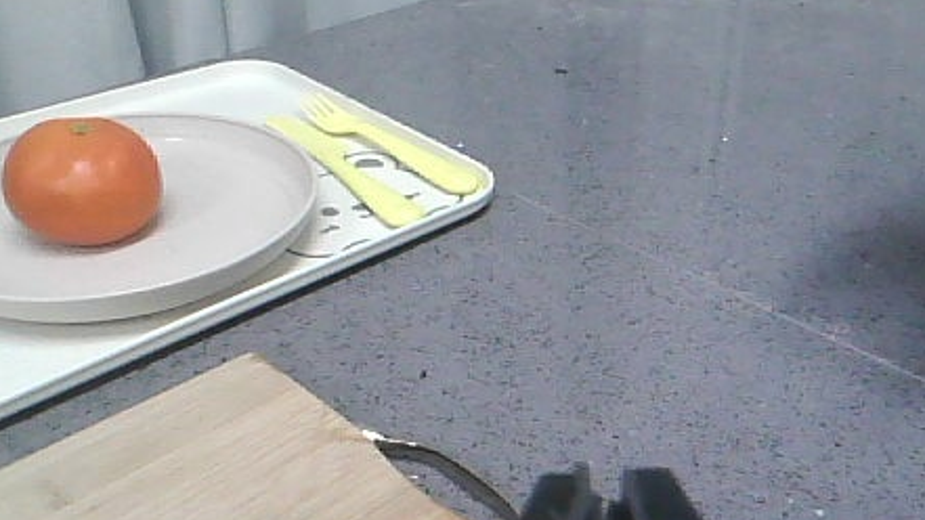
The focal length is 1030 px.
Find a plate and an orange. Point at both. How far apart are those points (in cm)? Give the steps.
Plate: pixel (240, 187), depth ≈ 59.2 cm
Orange: pixel (82, 183), depth ≈ 49.6 cm
Gap across the image ≈ 4.2 cm
Depth gap = 59.2 − 49.6 = 9.6 cm
Distance = √(gap across the image² + depth gap²) = √(4.2² + 9.6²) = 10.5 cm
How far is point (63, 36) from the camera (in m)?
0.685
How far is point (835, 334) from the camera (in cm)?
50.8
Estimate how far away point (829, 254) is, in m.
0.571
